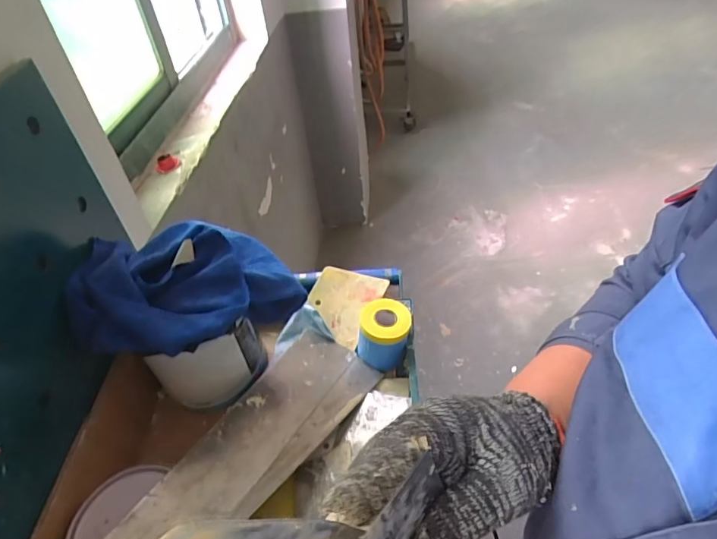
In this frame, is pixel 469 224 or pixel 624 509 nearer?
pixel 624 509

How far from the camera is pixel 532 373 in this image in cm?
33.4

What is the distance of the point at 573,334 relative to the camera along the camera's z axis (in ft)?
1.172

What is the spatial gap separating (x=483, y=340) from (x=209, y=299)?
48.35 inches

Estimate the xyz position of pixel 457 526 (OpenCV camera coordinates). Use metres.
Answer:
(0.049, 0.127, 0.234)

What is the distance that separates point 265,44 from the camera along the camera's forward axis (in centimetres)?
149.6

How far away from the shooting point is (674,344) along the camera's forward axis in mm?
235

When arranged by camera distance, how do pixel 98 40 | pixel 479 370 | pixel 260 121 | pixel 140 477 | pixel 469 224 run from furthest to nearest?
1. pixel 469 224
2. pixel 479 370
3. pixel 260 121
4. pixel 98 40
5. pixel 140 477

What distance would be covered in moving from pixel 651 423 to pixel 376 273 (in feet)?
1.887

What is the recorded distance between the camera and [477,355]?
1.558 meters

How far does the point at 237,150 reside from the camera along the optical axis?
3.883 feet

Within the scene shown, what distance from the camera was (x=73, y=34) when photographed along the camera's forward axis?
4.019ft

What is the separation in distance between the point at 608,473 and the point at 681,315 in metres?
0.092

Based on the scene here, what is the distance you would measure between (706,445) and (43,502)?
0.566 meters

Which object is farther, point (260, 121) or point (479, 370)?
point (479, 370)

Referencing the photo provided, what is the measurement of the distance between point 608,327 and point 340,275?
0.466m

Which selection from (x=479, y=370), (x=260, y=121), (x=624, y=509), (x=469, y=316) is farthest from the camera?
(x=469, y=316)

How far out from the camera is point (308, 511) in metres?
0.558

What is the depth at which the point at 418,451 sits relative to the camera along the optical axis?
235 millimetres

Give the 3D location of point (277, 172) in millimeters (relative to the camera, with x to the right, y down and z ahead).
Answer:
(-249, -297, 1476)

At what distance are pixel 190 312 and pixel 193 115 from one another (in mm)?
708

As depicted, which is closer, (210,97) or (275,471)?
(275,471)

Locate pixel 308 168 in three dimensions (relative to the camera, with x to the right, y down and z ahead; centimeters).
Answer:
(-17.2, -34.9, 165.3)
